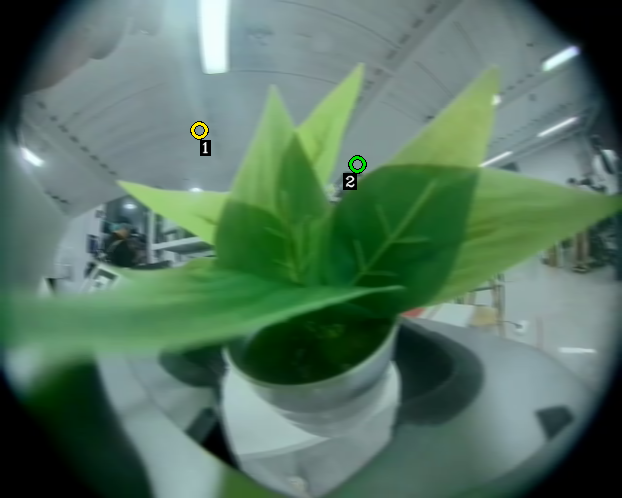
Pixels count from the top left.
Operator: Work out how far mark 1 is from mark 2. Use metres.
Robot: 2.64
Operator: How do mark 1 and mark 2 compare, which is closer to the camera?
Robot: mark 1
